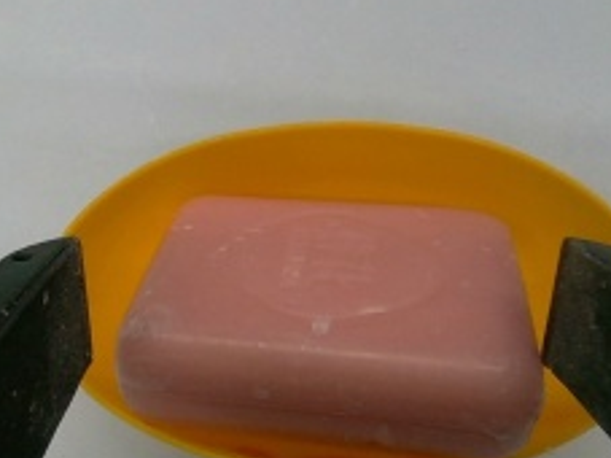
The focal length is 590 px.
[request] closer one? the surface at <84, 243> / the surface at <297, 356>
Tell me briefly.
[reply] It looks like the surface at <297, 356> is nearer.
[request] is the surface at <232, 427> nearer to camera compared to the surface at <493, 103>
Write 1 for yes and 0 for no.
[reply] 1
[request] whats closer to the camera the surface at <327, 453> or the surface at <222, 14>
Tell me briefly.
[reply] The surface at <327, 453> is nearer.
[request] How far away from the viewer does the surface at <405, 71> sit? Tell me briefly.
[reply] That's 20.5 cm.
